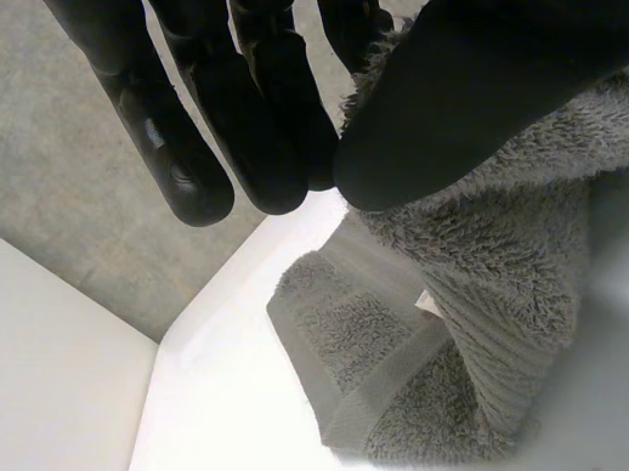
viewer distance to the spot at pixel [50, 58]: 610 millimeters
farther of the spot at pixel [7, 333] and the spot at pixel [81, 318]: the spot at pixel [81, 318]
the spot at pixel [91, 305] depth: 675 millimeters
